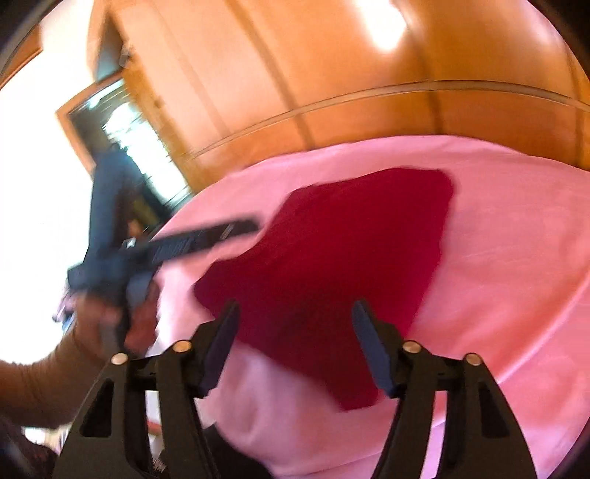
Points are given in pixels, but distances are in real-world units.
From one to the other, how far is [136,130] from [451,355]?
12.253 ft

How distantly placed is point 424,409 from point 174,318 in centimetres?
37.4

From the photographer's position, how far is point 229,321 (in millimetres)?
99

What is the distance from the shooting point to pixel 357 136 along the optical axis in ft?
1.709

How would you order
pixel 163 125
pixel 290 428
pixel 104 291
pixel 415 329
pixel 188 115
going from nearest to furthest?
pixel 104 291, pixel 290 428, pixel 415 329, pixel 188 115, pixel 163 125

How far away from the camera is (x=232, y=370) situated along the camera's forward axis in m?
0.219

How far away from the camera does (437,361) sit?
63 mm

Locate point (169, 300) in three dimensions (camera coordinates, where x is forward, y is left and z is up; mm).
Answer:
(373, 233, -101)

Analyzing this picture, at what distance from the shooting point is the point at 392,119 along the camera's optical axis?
0.432m

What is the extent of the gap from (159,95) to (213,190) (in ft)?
2.239

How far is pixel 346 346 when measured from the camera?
0.165 m

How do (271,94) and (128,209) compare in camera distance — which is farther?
(271,94)

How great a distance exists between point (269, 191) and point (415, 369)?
504 millimetres

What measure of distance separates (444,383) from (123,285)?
0.189 m

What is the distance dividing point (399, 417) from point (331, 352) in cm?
12.9

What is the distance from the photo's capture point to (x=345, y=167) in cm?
44.7

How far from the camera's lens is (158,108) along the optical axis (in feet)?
2.900

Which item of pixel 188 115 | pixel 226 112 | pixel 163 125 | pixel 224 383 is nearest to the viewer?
pixel 224 383

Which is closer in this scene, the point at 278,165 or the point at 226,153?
the point at 278,165

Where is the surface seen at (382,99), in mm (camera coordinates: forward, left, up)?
(406, -201, 332)

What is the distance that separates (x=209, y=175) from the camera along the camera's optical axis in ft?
3.600

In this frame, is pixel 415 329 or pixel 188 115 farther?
pixel 188 115

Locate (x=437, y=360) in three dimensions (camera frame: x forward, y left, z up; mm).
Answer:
(63, -52, -42)
